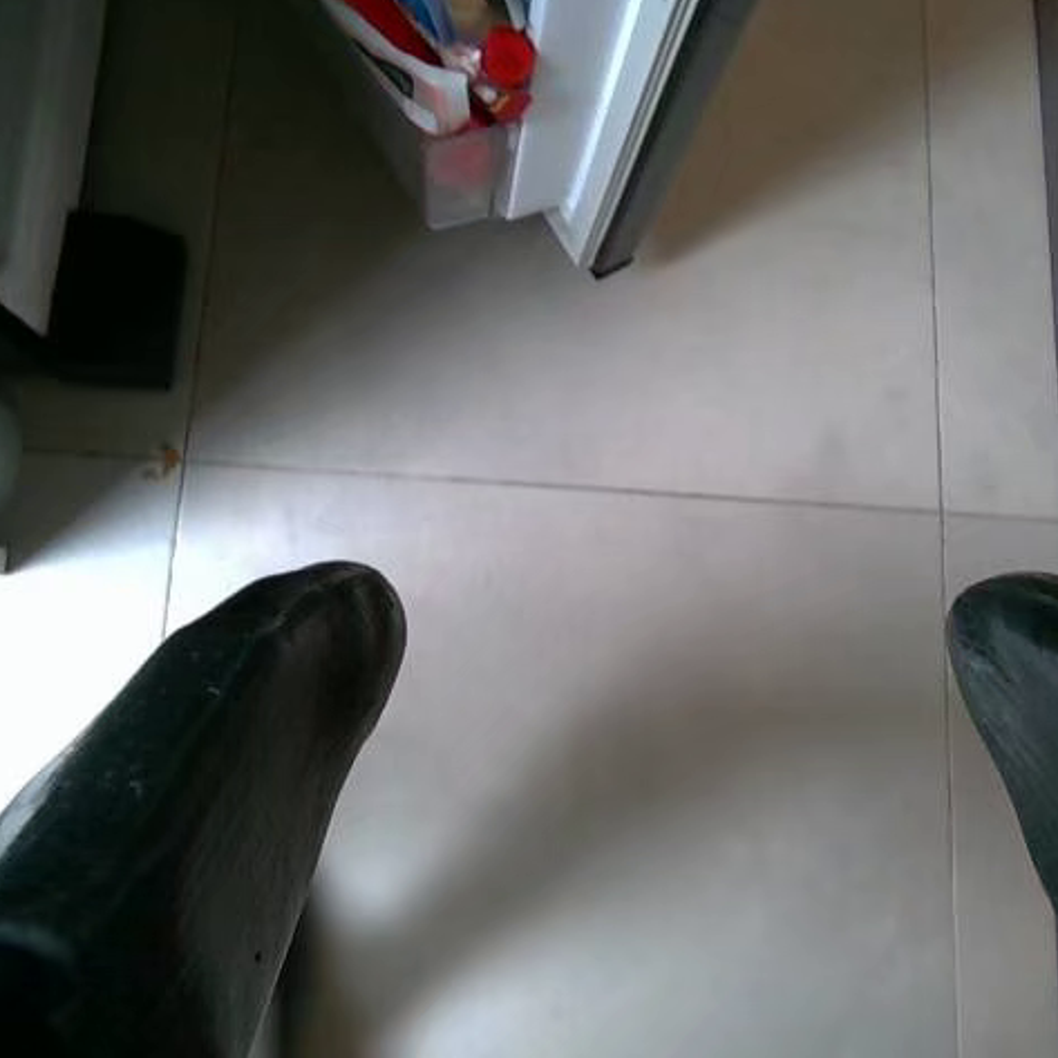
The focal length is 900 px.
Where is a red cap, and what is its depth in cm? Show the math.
Position in the image: (508, 57)
Endpoints: (482, 49), (533, 66)
Size in pixels = sqrt((533 - 482)^2 + (66 - 49)^2) = 54 px
Real size: about 2.7 cm
Depth = focal length * real size / size in pixels = 900 * 2.7 / 54 = 45.0 cm
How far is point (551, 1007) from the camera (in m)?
0.61
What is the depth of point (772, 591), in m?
0.68
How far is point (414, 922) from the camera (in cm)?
59.7
